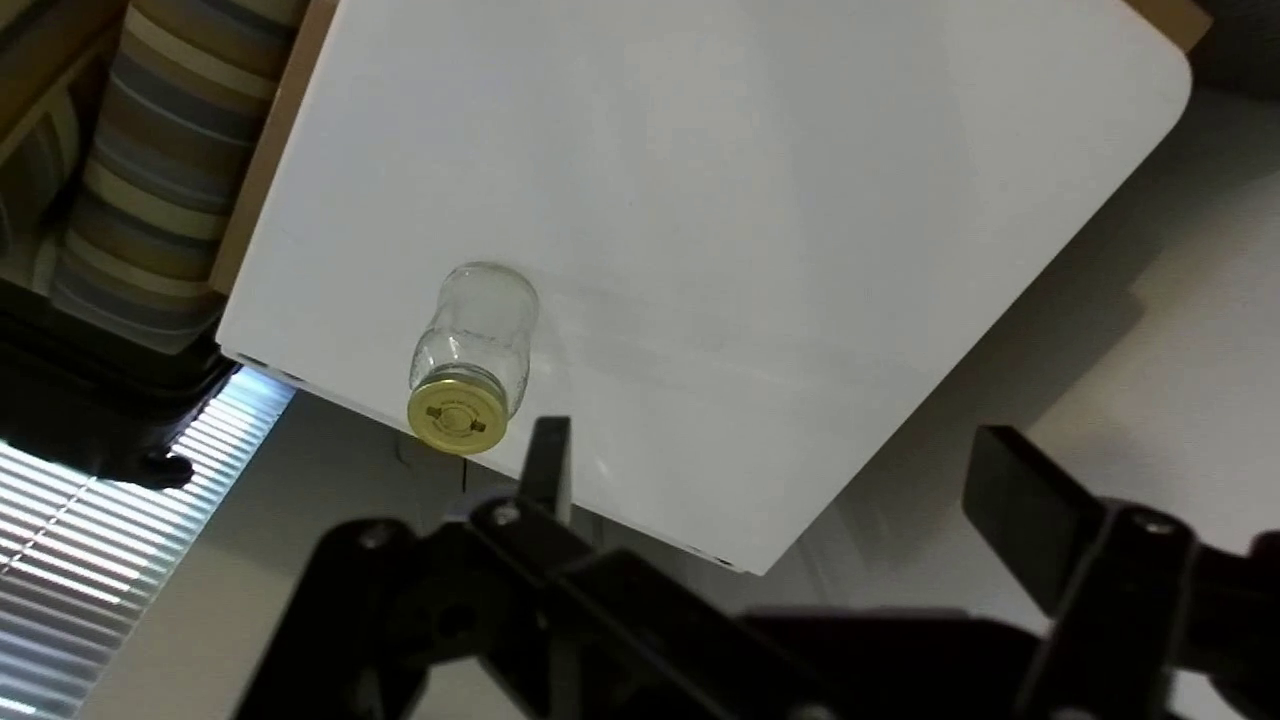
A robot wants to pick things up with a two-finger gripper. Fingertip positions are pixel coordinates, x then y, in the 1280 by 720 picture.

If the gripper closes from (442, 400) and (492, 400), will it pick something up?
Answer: No

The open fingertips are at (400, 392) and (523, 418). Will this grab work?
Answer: Yes

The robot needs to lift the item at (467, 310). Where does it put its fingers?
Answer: [[401, 370], [530, 405]]

